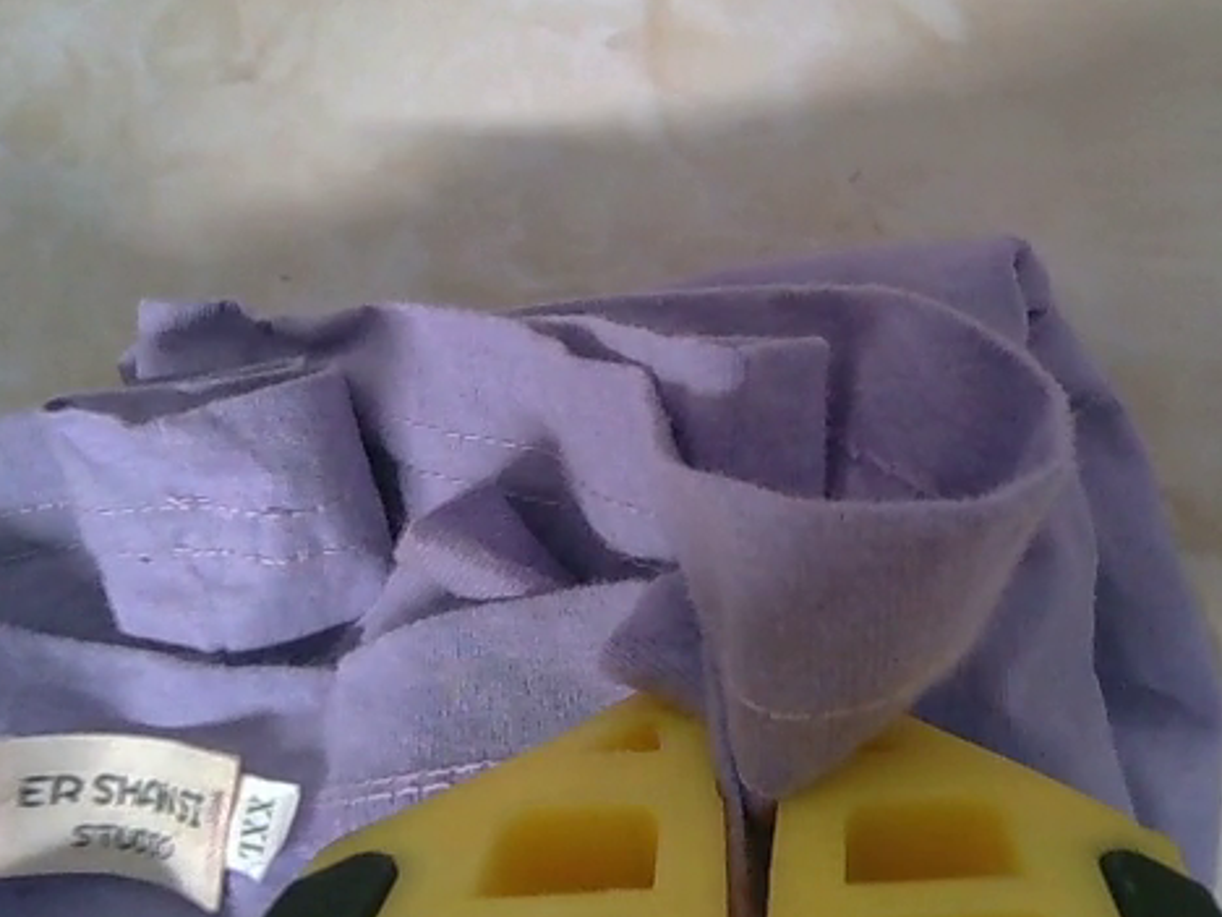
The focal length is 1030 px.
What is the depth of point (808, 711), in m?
0.070
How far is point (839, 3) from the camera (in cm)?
17.0
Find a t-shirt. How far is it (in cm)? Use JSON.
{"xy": [889, 529], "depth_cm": 6.6}
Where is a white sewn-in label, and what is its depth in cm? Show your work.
Pixel: (92, 811)
Endpoints: (86, 874), (103, 734)
Size in the image = √((103 − 86)² + (874 − 734)²) = 141 px
True size ≈ 1.7 cm
Distance from the camera = focal length × true size ÷ size in the image = 1030 × 1.7 ÷ 141 = 12.4 cm
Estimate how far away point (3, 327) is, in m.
0.245
